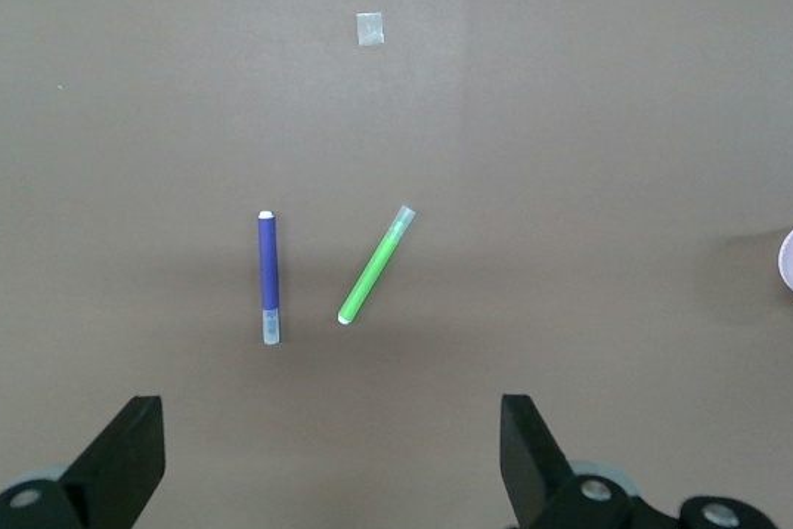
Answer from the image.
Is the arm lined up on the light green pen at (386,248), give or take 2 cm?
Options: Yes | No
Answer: No
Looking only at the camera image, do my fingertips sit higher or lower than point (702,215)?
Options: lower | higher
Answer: lower
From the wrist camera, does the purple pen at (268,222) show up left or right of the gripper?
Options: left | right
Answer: left
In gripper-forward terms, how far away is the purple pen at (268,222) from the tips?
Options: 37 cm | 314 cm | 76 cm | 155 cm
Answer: 37 cm
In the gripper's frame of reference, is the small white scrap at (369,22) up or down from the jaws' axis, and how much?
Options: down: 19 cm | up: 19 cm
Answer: up: 19 cm
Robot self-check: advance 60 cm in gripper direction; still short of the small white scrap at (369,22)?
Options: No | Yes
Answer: No
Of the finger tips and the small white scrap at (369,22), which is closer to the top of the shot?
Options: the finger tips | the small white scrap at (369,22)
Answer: the small white scrap at (369,22)
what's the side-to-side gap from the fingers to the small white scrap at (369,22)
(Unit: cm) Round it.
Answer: right: 1 cm
